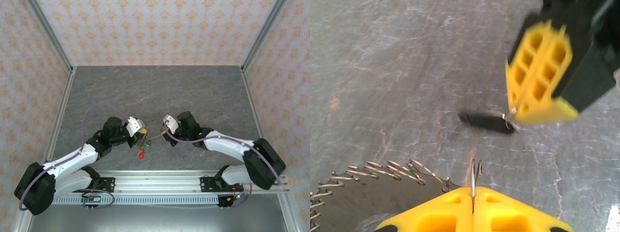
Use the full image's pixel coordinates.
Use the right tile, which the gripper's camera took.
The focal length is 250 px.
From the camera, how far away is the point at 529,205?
0.216 metres

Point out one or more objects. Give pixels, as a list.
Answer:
- black key [485,122]
- keyring [367,174]

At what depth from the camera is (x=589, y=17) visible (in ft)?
0.399

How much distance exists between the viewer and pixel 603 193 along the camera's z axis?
221 millimetres

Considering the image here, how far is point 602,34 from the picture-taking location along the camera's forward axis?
130 millimetres

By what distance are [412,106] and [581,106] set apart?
0.183 m

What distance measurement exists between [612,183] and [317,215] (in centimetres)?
23.4

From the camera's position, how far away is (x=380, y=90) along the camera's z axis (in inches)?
11.63

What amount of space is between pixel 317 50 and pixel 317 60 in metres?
0.022

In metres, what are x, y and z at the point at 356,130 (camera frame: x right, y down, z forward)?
(-0.114, 0.016, 0.262)

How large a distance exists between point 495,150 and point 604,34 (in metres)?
0.148

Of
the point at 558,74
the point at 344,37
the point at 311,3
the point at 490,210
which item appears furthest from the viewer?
the point at 311,3

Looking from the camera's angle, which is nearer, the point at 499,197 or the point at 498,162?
the point at 499,197

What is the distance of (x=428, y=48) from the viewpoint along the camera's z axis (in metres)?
0.339

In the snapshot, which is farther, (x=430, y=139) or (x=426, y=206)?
(x=430, y=139)

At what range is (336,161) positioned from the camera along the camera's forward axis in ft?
0.792

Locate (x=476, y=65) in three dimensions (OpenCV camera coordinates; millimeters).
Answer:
(15, -66, 319)

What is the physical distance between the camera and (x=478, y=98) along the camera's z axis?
28.7cm
